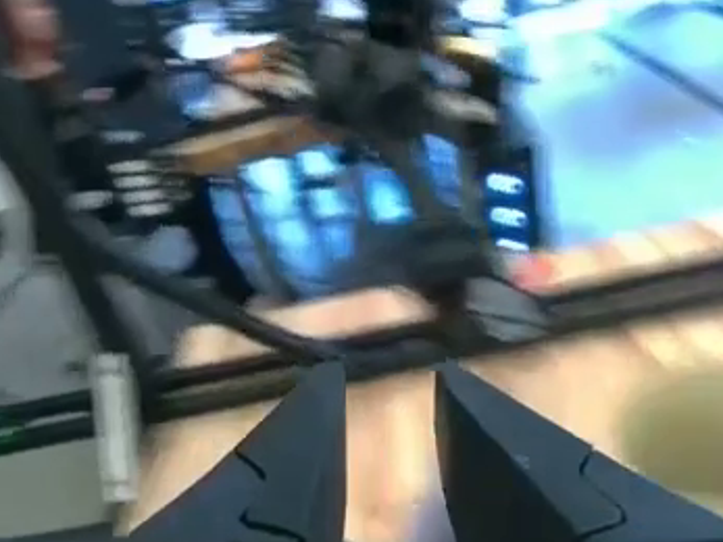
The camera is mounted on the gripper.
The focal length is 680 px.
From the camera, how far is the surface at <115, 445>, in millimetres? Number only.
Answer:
708
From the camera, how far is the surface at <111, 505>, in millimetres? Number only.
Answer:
690
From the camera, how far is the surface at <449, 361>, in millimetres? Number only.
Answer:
750
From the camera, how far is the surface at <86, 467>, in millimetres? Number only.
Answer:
751
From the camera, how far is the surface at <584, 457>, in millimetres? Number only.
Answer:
75
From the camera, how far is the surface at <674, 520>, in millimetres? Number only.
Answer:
63
